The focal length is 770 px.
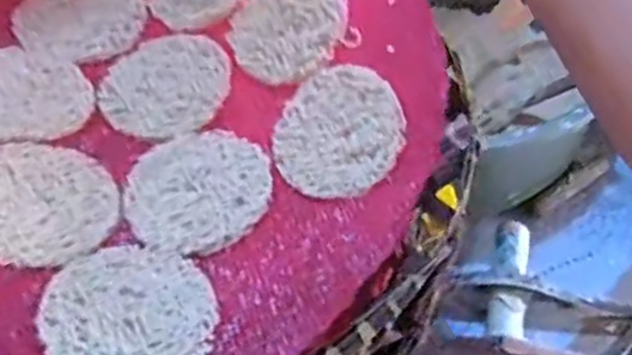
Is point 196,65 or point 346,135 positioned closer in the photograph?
point 346,135

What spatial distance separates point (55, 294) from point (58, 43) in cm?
19.2

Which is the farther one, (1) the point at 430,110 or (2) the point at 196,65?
(2) the point at 196,65

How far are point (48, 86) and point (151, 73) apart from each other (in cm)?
5.8

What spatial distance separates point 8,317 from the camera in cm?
39.3

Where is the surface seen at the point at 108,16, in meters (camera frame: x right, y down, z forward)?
(-0.136, -0.109, 0.548)

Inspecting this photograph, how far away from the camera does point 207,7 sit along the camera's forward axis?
523 millimetres

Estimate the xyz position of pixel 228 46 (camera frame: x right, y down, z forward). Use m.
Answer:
(-0.054, -0.084, 0.505)

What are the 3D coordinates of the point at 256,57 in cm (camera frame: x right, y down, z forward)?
(-3.5, -7.4, 48.8)

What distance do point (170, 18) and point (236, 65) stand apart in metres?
0.07

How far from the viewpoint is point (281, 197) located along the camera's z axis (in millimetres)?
444

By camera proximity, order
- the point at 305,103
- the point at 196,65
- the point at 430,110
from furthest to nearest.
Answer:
1. the point at 196,65
2. the point at 305,103
3. the point at 430,110

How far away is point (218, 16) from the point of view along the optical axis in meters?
0.52

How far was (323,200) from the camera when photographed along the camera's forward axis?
17.12 inches

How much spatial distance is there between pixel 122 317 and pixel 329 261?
103mm

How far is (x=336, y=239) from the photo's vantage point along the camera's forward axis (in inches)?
16.67

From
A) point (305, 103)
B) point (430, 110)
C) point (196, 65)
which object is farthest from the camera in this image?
point (196, 65)

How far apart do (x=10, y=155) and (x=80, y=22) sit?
0.13 meters

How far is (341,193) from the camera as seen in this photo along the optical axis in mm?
430

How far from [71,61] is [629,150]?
349mm

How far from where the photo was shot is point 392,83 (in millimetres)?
436

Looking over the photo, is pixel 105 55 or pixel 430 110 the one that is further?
pixel 105 55

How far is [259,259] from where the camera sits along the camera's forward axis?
1.414ft
